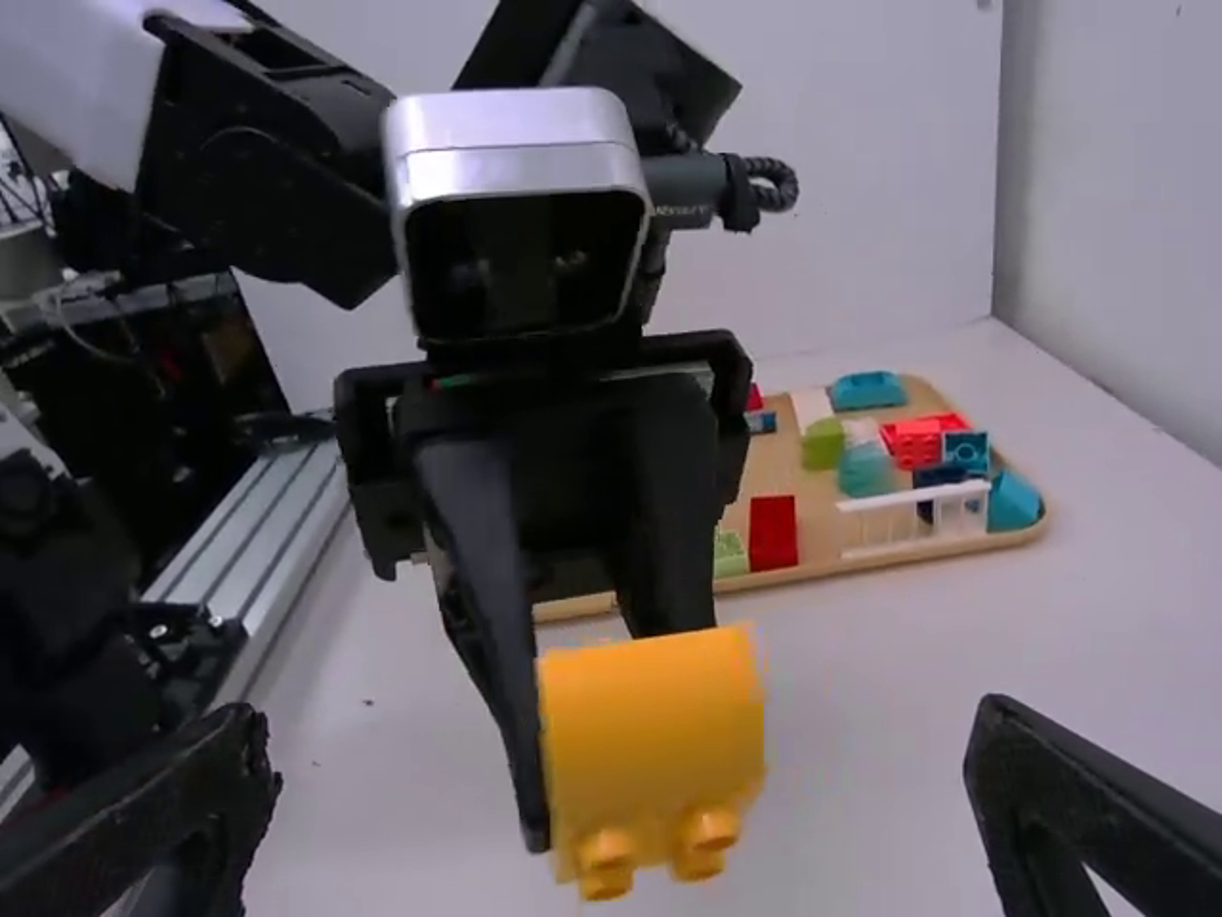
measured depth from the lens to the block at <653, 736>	10.5 centimetres
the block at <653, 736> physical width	3.2 centimetres
